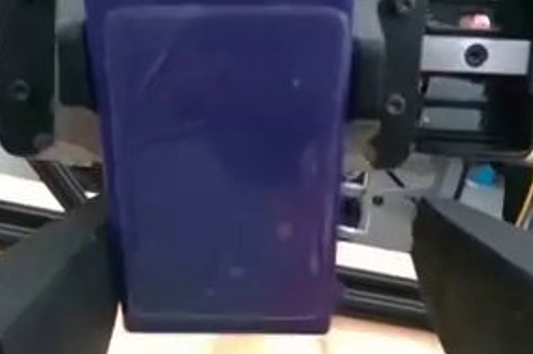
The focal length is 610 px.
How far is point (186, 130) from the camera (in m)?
0.085
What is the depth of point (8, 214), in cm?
59.8
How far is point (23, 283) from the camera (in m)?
0.069
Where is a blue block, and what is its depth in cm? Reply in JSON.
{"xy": [218, 14], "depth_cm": 7.9}
